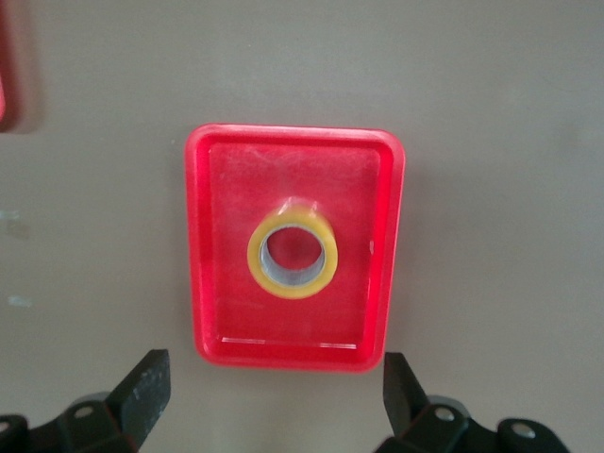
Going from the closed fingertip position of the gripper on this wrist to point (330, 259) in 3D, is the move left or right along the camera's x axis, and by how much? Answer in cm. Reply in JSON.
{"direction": "right", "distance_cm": 4.3}

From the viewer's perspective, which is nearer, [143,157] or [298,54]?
[298,54]

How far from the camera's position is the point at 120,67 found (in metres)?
0.444

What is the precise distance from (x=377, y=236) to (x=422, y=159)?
0.113 meters

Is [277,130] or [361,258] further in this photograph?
[361,258]

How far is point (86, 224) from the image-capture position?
50.1 cm

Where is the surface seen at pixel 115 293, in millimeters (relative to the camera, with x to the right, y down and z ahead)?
(-275, 95, 528)

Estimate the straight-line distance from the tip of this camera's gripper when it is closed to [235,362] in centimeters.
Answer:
39.0

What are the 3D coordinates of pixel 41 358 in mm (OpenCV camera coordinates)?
(-409, 203, 563)

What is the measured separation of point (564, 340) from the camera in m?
0.522

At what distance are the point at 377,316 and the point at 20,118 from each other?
21.10 inches

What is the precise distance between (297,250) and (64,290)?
1.144 ft

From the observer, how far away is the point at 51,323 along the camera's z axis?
54.5 centimetres

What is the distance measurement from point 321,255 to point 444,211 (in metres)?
0.172

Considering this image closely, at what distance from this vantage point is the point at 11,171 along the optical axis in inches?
19.08

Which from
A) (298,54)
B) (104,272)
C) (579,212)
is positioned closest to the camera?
(298,54)

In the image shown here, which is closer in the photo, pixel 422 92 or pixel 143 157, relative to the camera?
pixel 422 92

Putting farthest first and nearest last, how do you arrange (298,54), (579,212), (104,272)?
(104,272), (579,212), (298,54)

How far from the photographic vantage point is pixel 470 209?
18.72 inches

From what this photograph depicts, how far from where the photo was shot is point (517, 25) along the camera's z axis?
1.363ft

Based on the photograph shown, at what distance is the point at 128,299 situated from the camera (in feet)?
1.739

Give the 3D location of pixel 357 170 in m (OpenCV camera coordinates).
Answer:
(0.067, -0.073, 0.466)

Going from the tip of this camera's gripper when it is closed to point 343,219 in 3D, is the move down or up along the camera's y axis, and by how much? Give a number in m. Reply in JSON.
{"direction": "up", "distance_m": 0.071}

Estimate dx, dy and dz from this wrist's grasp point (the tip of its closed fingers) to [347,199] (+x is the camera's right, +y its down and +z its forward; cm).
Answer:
(6.7, -9.7, 31.4)

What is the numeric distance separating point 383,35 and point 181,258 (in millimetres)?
385

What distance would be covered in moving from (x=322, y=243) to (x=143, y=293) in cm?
27.8

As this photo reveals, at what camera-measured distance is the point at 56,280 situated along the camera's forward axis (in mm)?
526
